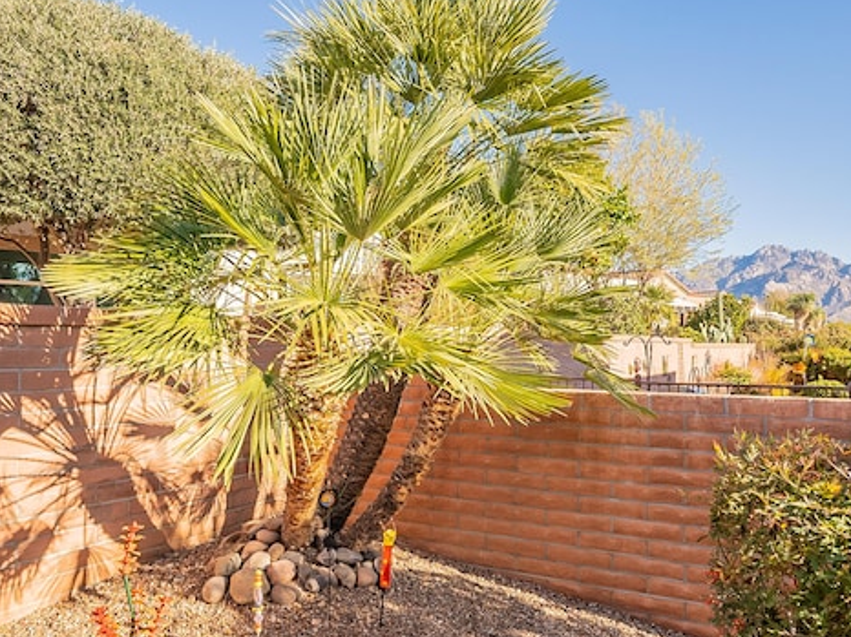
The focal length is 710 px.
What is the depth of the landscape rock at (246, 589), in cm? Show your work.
Edges: (228, 587), (268, 587)
Real span ~ 22.6 cm
Apparent span = 268 - 228 = 40 px
Distance from the camera = focal length * real span / apparent span = 710 * 22.6 / 40 = 401.2 cm
